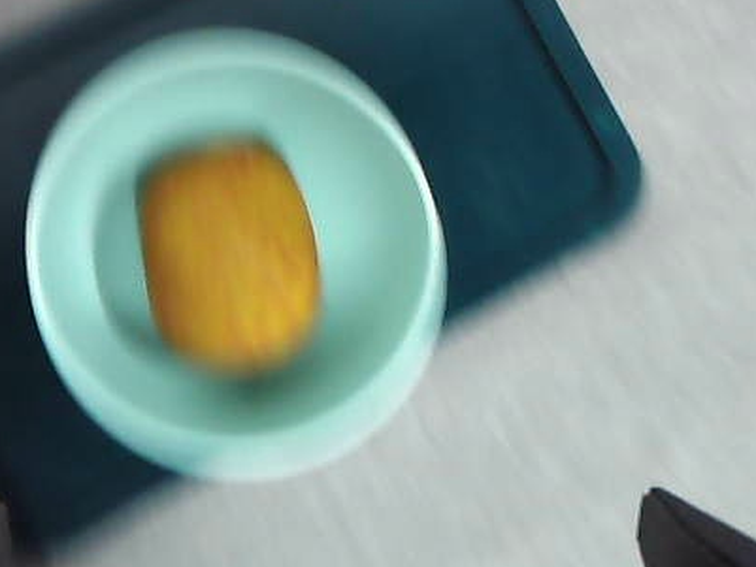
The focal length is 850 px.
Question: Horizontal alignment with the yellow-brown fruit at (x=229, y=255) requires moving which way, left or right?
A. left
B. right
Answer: A

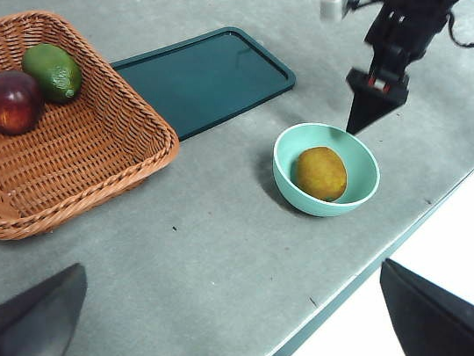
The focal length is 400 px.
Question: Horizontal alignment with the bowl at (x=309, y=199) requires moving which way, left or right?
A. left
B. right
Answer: B

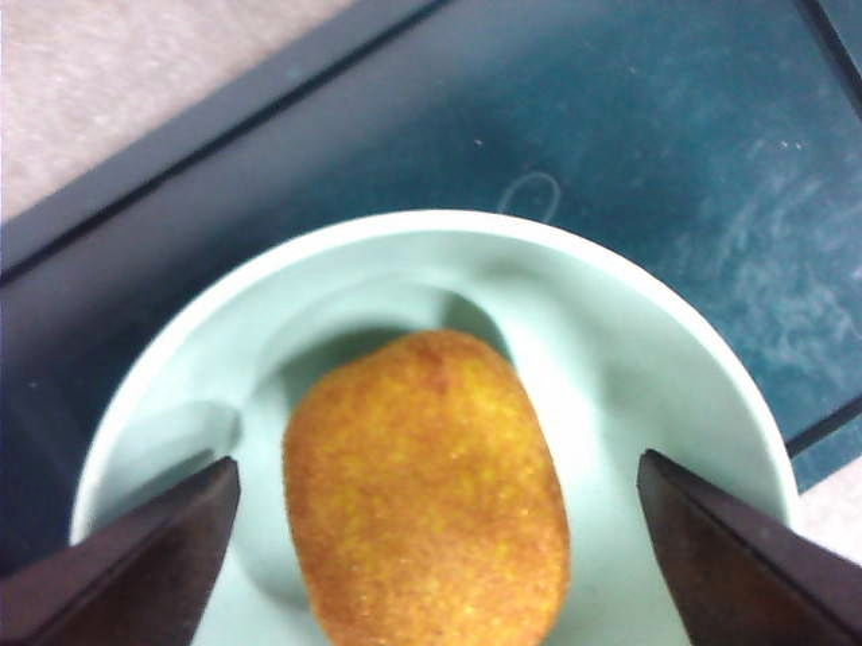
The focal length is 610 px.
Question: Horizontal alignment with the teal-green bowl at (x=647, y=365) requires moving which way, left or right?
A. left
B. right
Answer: B

